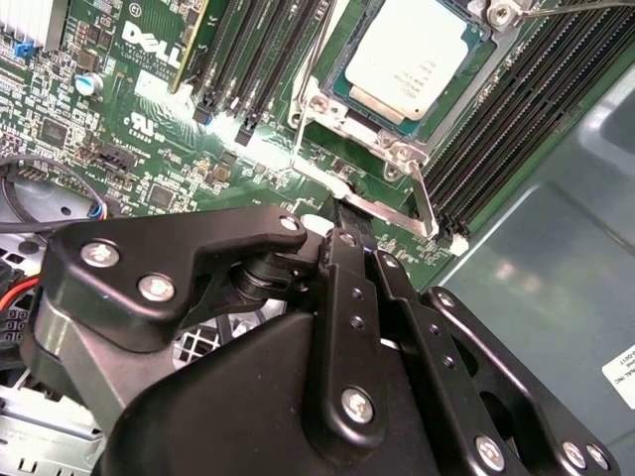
Give me the direct distance from the cpu cover at 405,58 to the point at 96,159. [inches]

About 6.2 in

From the camera, how far is the cpu cover at 405,58, in inches?

About 6.6 in

Camera-to-point at 367,321 range, in inches?

About 3.5 in

